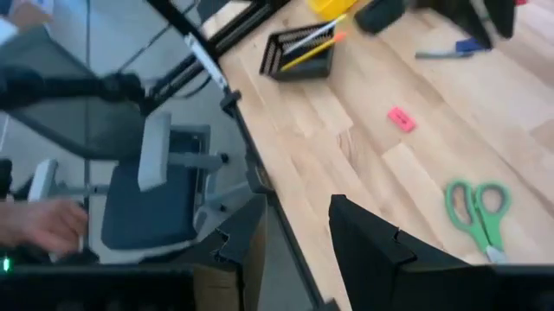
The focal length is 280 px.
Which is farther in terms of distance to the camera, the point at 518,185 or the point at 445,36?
the point at 445,36

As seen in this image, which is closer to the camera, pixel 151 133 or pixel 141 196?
pixel 151 133

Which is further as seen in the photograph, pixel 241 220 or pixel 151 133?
pixel 151 133

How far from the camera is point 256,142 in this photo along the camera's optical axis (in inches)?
24.34

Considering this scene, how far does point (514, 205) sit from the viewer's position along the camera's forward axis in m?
0.374

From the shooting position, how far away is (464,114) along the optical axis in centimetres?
44.2

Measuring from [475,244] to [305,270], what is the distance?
0.825ft

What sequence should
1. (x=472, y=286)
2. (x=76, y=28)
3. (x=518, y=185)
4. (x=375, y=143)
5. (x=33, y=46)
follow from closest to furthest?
(x=472, y=286), (x=518, y=185), (x=375, y=143), (x=33, y=46), (x=76, y=28)

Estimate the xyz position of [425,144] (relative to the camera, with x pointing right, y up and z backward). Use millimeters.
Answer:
(245, 21, -453)

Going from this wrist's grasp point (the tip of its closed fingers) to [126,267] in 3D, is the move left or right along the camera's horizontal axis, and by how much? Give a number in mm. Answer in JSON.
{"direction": "left", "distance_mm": 29}

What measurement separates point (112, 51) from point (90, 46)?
62.7 cm

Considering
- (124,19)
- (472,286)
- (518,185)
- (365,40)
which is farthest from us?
(124,19)

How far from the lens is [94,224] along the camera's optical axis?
2.337m

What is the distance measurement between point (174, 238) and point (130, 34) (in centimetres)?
283.3

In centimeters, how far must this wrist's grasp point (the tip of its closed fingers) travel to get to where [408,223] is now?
37.9

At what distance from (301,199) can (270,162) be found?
0.107 meters

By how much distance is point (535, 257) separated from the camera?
34.8 centimetres

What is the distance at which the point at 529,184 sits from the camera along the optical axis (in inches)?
14.74

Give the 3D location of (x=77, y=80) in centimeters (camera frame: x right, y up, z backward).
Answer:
(-40.3, 15.7, -57.1)

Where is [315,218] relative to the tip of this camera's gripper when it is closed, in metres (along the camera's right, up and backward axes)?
(0.062, -0.089, -0.387)

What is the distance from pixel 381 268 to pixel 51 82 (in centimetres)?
68.0

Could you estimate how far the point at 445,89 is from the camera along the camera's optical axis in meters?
0.469

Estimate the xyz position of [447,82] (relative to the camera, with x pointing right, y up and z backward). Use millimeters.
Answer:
(292, 127, -472)

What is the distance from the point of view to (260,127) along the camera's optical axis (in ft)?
2.063

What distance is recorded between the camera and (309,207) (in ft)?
1.667

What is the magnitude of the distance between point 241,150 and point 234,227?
5.383 feet

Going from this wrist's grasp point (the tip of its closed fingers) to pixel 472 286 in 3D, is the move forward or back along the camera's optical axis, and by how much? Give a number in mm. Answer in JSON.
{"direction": "back", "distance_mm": 68}
